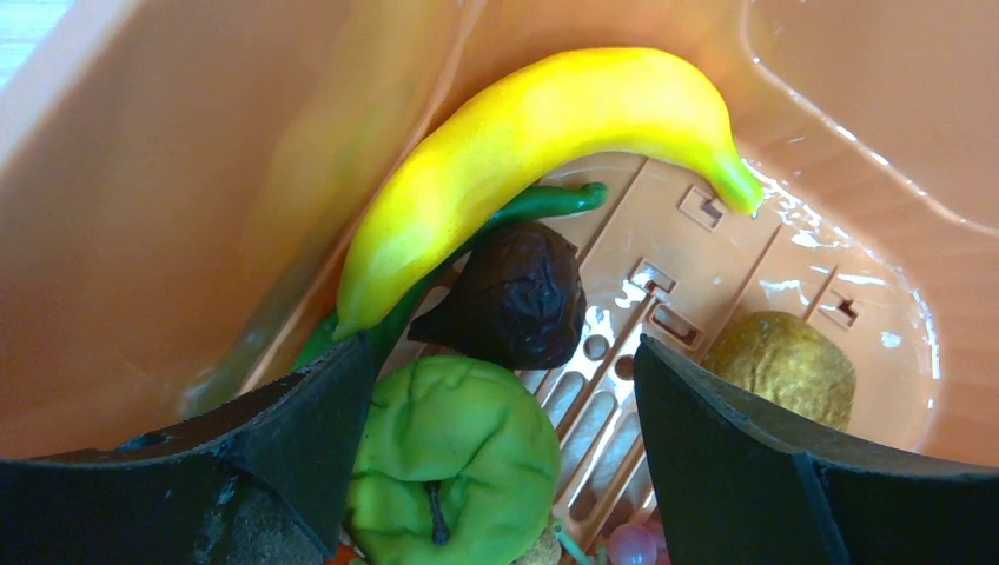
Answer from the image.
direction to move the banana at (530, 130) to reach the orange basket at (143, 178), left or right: left
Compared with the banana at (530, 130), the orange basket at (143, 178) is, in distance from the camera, closer.
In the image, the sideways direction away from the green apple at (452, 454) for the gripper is right.
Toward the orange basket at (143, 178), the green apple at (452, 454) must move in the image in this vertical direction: up.
